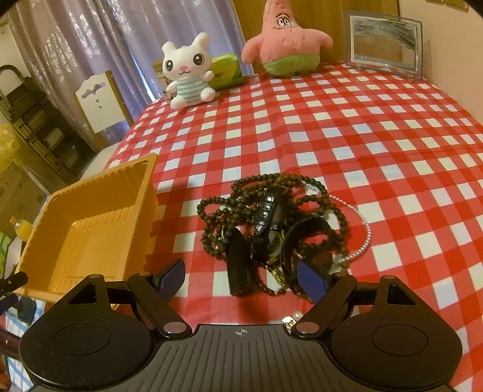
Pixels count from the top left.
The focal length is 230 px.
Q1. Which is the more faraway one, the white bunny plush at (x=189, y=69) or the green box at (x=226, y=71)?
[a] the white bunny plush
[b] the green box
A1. b

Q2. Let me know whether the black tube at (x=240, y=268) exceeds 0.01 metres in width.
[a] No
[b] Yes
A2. b

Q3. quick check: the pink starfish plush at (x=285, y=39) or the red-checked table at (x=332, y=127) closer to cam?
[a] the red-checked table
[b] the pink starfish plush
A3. a

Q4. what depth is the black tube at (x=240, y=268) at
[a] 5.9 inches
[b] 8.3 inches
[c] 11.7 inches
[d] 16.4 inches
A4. b

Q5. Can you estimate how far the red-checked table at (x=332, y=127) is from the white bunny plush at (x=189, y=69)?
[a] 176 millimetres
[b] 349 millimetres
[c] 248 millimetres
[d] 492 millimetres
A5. b

